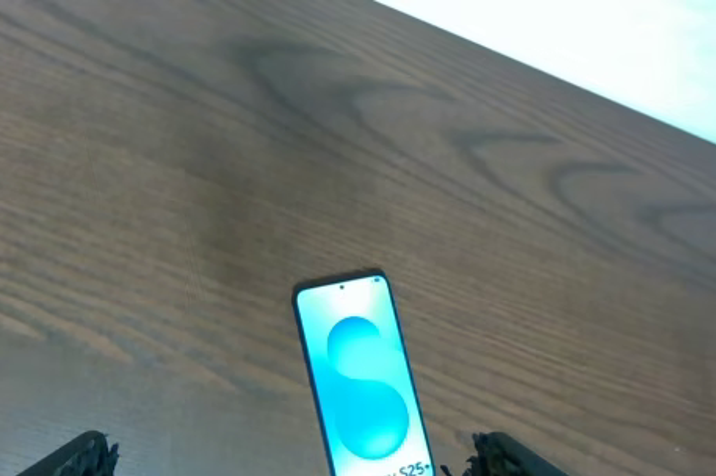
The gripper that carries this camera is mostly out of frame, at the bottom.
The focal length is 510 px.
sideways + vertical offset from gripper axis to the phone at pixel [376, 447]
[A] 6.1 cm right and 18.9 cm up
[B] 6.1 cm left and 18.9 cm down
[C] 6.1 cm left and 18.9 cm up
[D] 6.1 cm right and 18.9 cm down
D
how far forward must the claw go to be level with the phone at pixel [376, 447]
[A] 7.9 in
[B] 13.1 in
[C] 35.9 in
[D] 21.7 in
A
